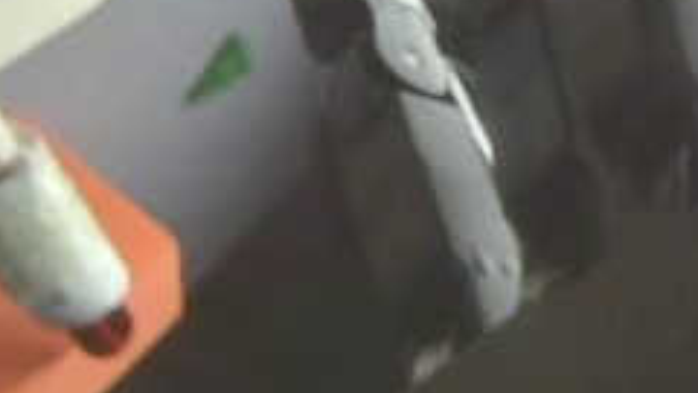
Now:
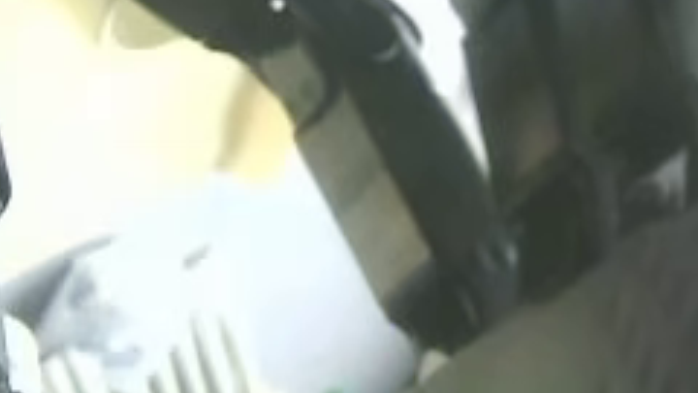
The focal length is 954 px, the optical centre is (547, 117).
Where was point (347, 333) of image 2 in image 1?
out of view
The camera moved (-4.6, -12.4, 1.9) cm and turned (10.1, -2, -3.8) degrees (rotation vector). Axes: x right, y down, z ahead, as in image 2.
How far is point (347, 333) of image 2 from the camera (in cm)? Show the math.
In image 1: out of view, so can't triangulate
Depth by eye ≈ 52.6 cm
